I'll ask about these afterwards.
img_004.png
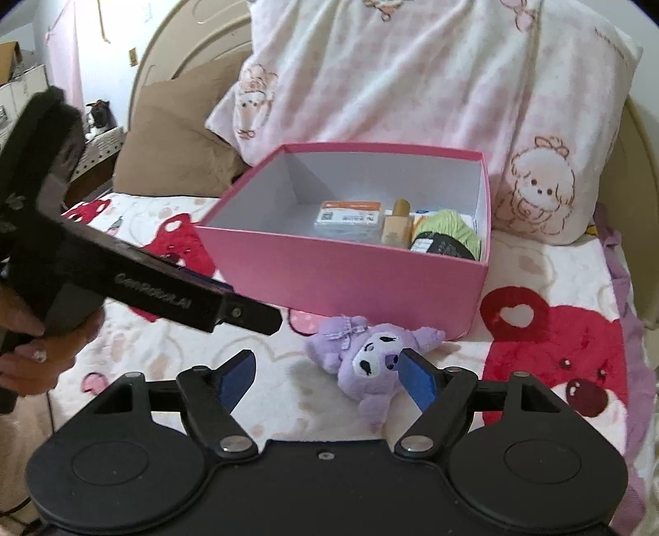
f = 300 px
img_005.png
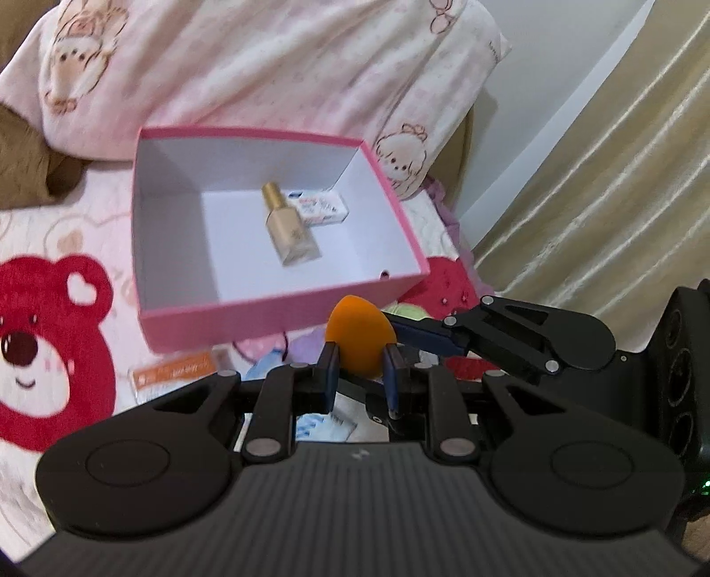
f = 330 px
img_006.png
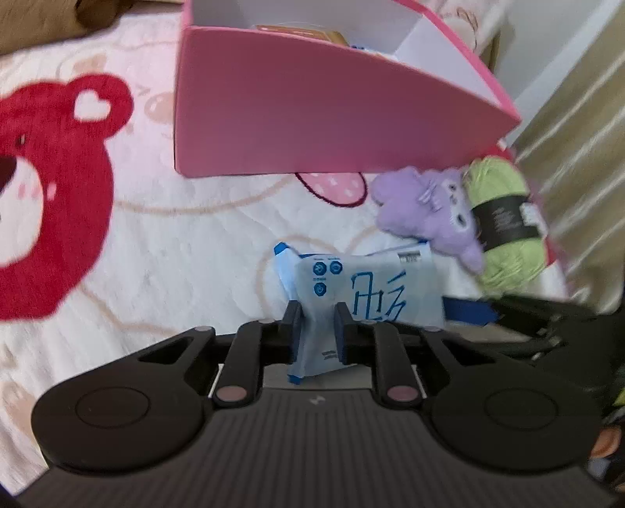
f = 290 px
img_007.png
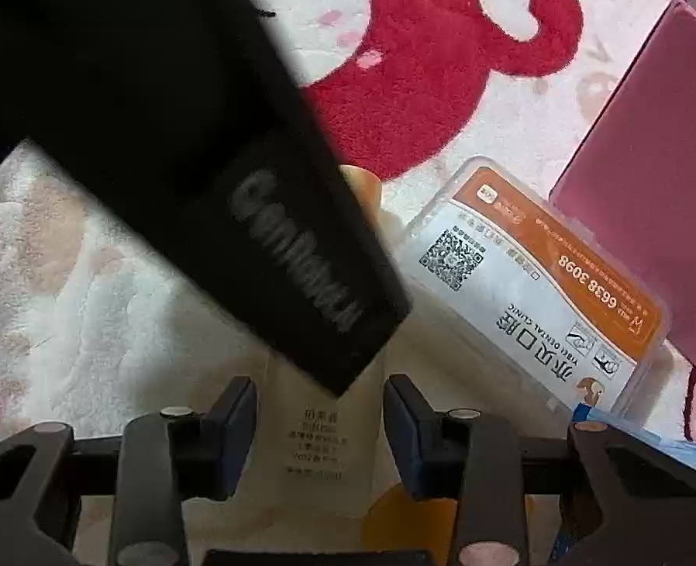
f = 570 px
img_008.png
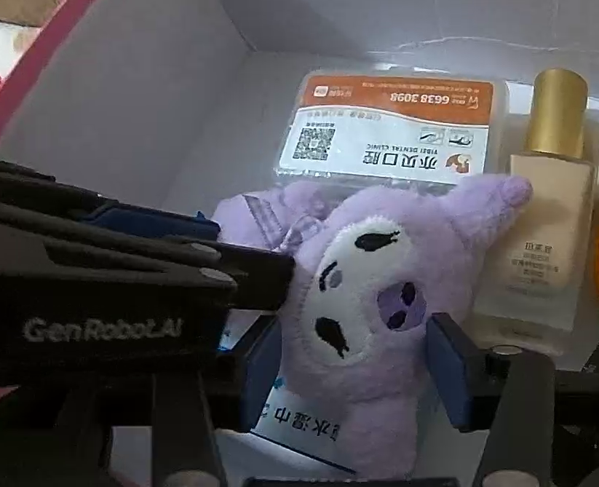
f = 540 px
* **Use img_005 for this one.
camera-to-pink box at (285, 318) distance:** 30.3 cm
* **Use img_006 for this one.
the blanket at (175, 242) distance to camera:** 15.9 cm
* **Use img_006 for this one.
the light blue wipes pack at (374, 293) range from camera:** 16.9 cm
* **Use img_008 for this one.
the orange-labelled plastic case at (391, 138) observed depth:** 19.7 cm
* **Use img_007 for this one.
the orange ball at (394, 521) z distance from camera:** 14.8 cm
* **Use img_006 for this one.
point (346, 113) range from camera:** 15.8 cm
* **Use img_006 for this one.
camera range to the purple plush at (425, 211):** 20.6 cm
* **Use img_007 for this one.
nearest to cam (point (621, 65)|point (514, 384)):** Point (514, 384)
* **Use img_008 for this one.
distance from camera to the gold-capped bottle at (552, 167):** 17.0 cm
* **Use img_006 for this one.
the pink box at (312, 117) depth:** 15.4 cm
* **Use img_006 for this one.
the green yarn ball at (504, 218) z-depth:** 20.8 cm
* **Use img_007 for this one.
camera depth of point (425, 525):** 14.4 cm
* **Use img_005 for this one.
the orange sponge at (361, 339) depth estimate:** 15.4 cm
